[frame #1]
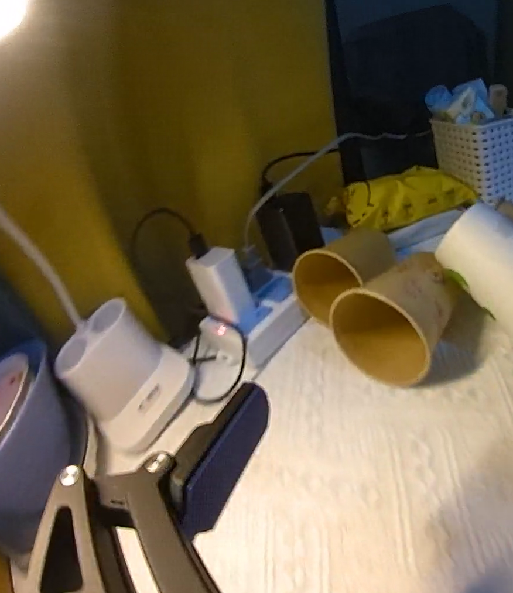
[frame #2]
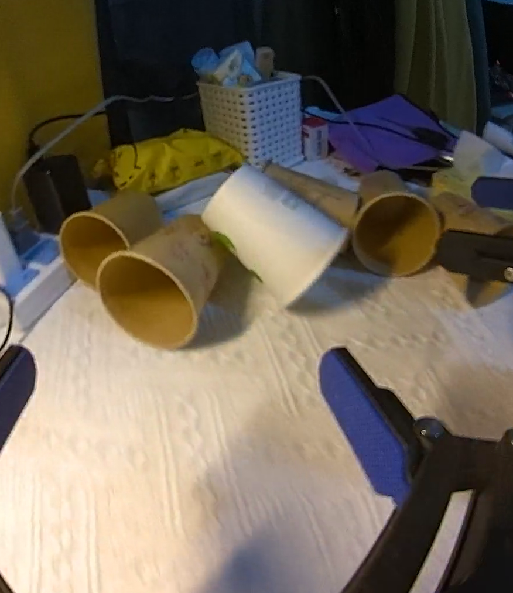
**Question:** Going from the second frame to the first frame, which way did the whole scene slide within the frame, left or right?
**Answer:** Right

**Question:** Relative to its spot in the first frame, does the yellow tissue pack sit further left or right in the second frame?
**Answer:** Left

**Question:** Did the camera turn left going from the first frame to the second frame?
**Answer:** No

